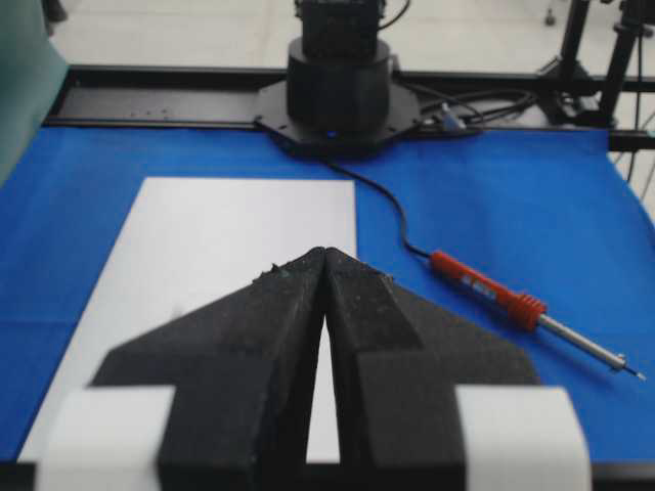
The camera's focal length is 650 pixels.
Estimate the camera's range to the soldering iron near x=492, y=292. (in m) Number only.
0.499
